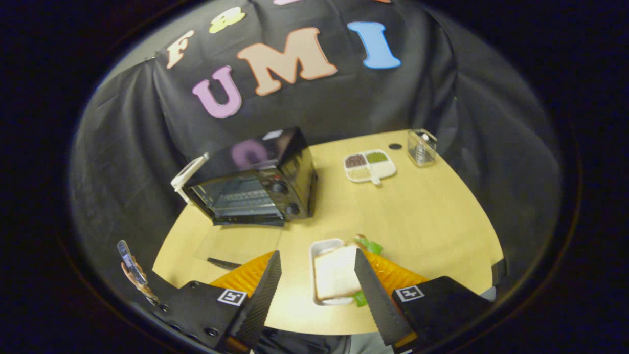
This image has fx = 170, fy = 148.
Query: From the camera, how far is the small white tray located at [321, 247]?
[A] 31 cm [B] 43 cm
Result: [A]
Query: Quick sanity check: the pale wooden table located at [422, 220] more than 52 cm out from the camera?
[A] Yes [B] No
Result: [B]
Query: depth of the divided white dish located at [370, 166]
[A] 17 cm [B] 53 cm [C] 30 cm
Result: [B]
